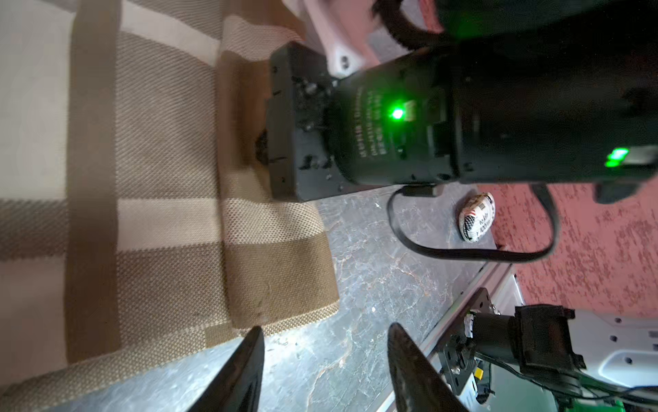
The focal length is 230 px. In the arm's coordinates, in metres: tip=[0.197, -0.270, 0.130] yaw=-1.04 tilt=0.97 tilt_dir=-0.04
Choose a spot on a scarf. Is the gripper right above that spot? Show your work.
Scarf: at (160, 142)
Where the gripper would land: (245, 311)
Error right in the image ≈ -0.069 m
Error up in the image ≈ 0.109 m
Image right, in the arm's axes = (cos(yaw), sin(yaw)) = (cos(-1.04), sin(-1.04)) = (0.506, -0.862)
Image up, in the arm's axes = (-sin(yaw), cos(yaw)) = (0.862, 0.506)
Move = error right × image right + error up × image up = -0.069 × (0.506, -0.862) + 0.109 × (0.862, 0.506) = (0.059, 0.115) m
Goal = tip + move = (0.197, -0.270) + (0.059, 0.115) = (0.256, -0.155) m
Distance to move = √(0.059² + 0.115²) = 0.129 m
Lined up (within 0.02 m)? 0.129 ≥ 0.02, so no
